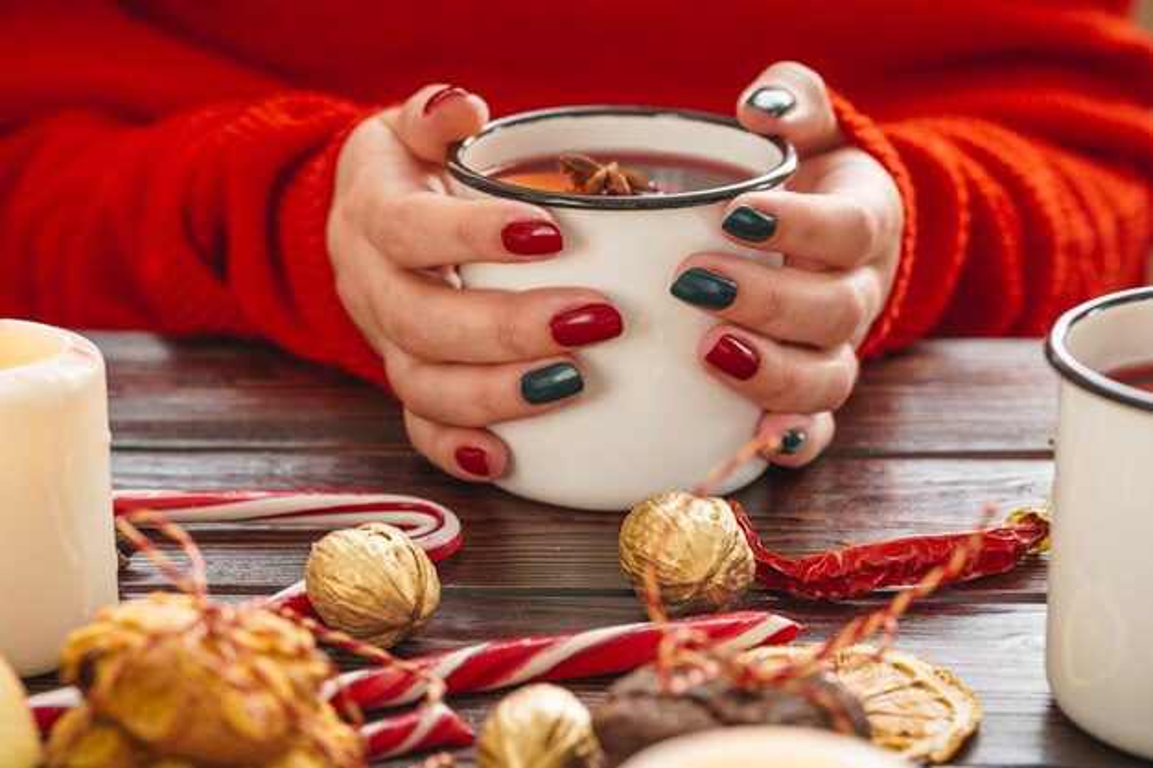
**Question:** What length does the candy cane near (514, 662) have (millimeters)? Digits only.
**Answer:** 162

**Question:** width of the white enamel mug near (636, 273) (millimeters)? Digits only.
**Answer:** 97

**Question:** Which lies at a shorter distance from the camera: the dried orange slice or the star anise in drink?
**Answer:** dried orange slice

